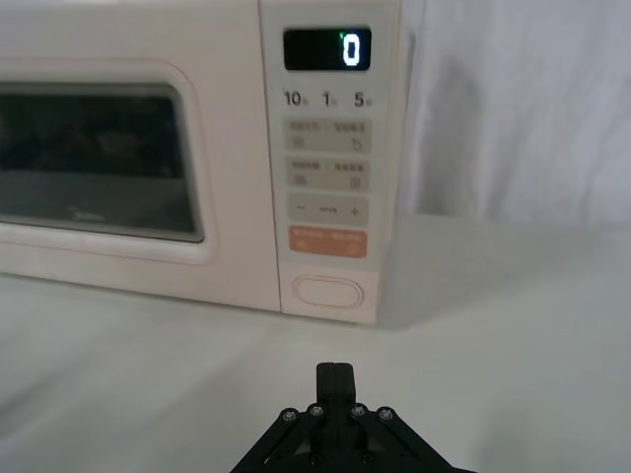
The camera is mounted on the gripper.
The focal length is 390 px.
Which has the larger distance to the camera, pixel [471, 260] or pixel [158, 46]?
pixel [471, 260]

Which has the larger distance to the camera, pixel [385, 109] or pixel [305, 209]?
pixel [305, 209]

Which has the larger distance to the camera, pixel [516, 346] or pixel [178, 16]?
pixel [516, 346]

depth of pixel [437, 202]
No need to be exact.
61 cm

Find the distance between pixel [158, 46] and pixel [471, 260]. No need to be exact.
36 cm

